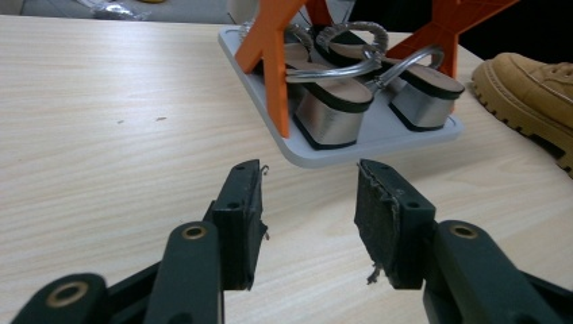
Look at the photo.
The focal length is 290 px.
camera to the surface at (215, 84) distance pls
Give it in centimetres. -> Depth: 32.4 centimetres.
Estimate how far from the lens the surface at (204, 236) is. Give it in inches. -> Estimated at 2.6 inches.
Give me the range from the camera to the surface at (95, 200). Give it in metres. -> It's 0.199 metres away.
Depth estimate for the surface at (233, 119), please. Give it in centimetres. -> The depth is 28.9 centimetres.
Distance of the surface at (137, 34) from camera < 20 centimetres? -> No
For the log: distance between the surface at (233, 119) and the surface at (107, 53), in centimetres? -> 16.8 centimetres
